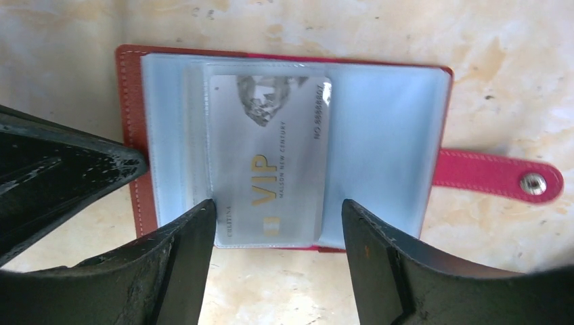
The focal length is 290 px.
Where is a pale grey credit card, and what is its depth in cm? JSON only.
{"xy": [268, 112], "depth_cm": 13.3}
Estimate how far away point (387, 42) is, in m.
0.14
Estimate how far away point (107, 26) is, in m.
0.14
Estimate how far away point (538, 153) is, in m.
0.16
